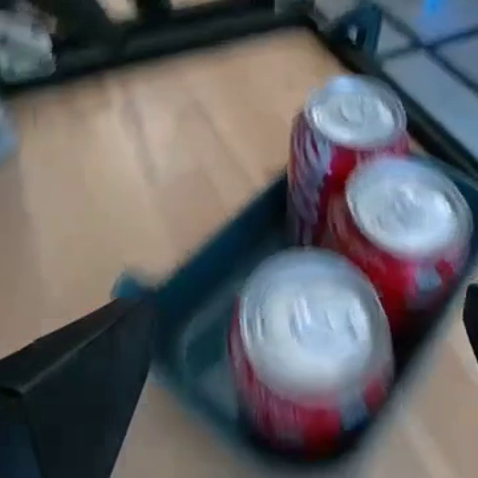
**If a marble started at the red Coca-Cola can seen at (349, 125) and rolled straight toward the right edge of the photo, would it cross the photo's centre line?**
no

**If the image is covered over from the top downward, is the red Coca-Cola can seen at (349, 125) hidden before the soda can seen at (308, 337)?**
yes

